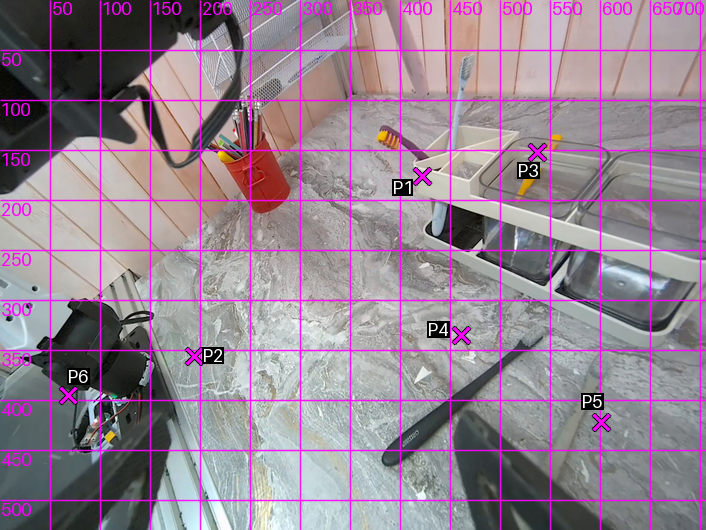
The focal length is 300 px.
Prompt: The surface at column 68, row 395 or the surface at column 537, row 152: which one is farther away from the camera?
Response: The surface at column 68, row 395.

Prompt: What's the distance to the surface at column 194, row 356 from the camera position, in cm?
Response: 41.5 cm.

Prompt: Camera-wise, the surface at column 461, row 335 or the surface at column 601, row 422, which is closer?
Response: The surface at column 601, row 422.

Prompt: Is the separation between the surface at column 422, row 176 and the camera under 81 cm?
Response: Yes.

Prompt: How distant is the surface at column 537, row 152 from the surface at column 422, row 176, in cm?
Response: 10.2 cm.

